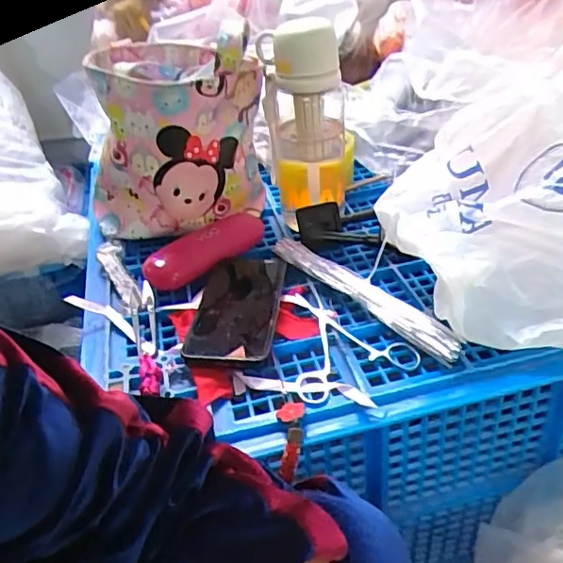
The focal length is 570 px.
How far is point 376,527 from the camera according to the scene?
374mm

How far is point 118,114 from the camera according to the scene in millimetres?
575

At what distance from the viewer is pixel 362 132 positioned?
28.22 inches

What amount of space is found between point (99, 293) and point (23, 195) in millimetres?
371

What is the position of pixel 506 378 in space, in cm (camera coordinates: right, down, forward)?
(18.8, 8.1, 47.3)

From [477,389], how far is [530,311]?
0.096m

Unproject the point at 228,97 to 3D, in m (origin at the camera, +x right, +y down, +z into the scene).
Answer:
(-0.056, -0.194, 0.598)

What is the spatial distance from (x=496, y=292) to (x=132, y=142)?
0.390m

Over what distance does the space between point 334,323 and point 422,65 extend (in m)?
0.348

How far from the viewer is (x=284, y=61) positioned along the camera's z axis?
1.990 ft

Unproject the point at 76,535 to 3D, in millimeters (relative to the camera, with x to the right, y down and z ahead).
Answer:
(-108, 134, 300)

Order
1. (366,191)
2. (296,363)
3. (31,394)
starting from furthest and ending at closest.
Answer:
1. (366,191)
2. (296,363)
3. (31,394)

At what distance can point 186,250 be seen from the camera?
613 mm

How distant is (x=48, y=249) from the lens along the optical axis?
901 millimetres

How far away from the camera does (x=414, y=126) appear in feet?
2.158

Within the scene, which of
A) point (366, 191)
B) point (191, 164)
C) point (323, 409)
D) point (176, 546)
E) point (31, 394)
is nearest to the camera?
point (31, 394)

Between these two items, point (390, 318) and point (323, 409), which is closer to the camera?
point (323, 409)

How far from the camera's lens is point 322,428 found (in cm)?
45.4

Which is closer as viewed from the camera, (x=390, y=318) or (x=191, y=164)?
(x=390, y=318)

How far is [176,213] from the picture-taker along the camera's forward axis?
633 mm

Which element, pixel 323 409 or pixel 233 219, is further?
pixel 233 219

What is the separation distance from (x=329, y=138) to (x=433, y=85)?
0.131m

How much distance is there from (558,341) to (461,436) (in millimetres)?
118
